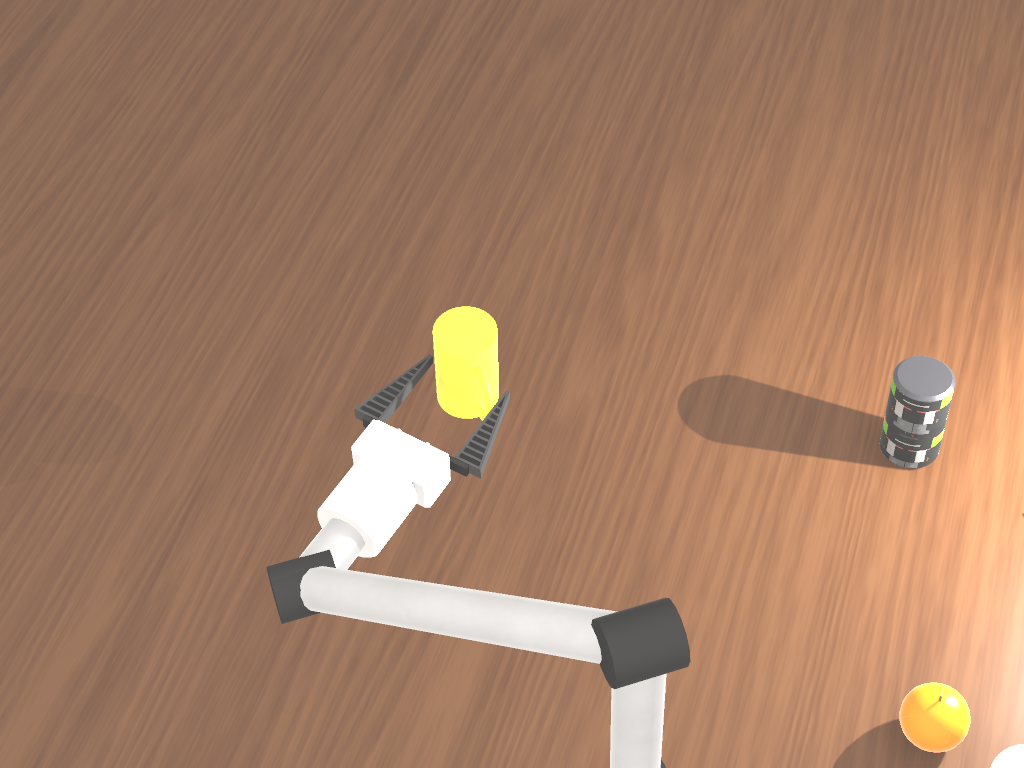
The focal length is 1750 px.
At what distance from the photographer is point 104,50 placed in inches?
98.14

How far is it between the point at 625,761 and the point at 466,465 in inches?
15.34

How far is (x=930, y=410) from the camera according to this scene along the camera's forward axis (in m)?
1.87

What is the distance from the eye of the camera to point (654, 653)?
4.464 ft

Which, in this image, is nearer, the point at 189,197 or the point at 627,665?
the point at 627,665

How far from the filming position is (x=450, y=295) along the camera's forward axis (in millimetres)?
2150

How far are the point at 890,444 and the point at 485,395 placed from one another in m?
0.47

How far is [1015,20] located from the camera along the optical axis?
2.48 meters

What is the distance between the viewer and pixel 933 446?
6.314ft

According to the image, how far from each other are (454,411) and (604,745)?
0.39m

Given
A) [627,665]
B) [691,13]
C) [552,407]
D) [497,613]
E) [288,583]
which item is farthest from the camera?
[691,13]

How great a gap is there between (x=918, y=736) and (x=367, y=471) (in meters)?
0.59

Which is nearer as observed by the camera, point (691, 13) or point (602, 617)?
point (602, 617)

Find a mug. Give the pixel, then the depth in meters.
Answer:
(466,362), 1.798 meters

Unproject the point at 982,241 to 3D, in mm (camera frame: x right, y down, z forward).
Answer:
(588, -178, 2185)

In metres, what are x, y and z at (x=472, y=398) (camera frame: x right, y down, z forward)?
(-0.042, 0.015, 1.847)

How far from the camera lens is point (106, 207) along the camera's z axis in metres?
2.27

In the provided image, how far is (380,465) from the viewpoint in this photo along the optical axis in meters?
1.73
